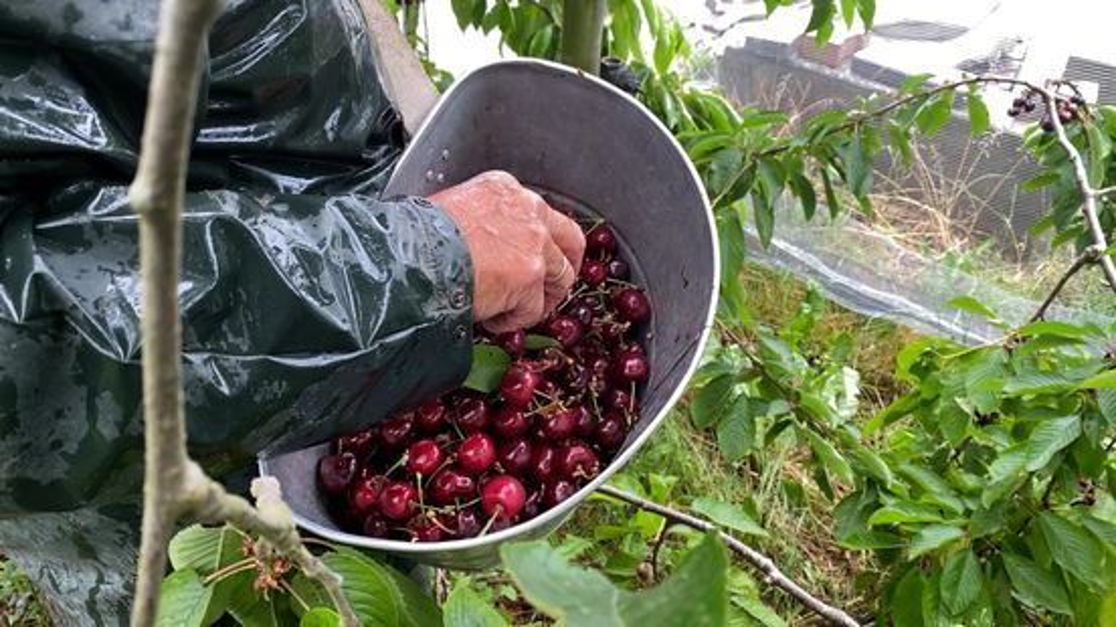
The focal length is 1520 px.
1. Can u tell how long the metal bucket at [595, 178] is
Measured end to end, the metal bucket at [595, 178] is approximately 31.8 cm.
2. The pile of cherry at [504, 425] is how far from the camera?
The distance from the camera to the pile of cherry at [504, 425] is 91.9 cm.
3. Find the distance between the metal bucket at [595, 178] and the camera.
The camera sees the metal bucket at [595, 178] at a depth of 99.5 cm.
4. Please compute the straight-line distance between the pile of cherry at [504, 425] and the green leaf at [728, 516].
Straight-line distance, the pile of cherry at [504, 425] to the green leaf at [728, 516]: 18.1 cm.
